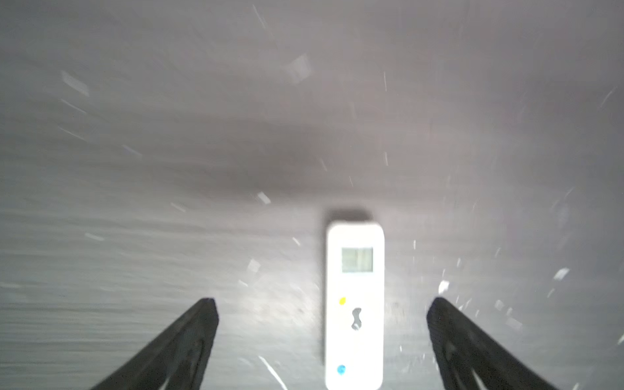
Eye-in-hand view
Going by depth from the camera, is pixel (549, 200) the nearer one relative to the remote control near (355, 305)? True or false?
false
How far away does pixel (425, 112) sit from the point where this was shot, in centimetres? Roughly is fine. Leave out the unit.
22
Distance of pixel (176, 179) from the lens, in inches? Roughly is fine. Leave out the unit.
8
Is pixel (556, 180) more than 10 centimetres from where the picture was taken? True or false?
true
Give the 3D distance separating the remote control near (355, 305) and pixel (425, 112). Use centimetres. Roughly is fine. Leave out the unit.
18
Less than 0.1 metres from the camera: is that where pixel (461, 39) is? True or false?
false
